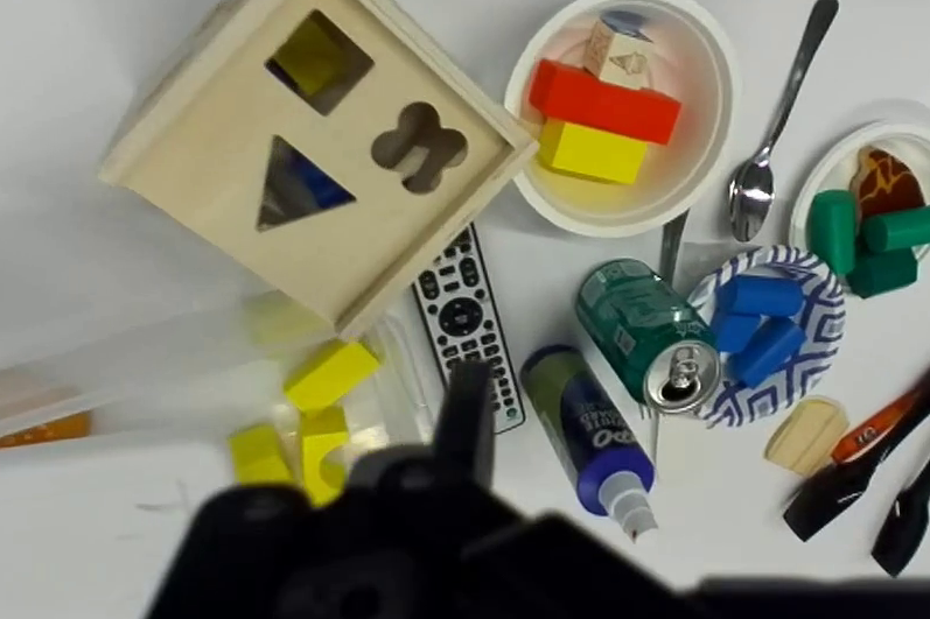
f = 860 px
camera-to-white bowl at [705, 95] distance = 54 centimeters.
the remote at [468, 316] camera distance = 58 centimeters.
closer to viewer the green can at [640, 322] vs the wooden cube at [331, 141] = The wooden cube.
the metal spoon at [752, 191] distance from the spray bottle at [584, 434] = 21 centimeters.
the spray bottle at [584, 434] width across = 5 centimeters.
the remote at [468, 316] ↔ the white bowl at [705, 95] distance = 21 centimeters.
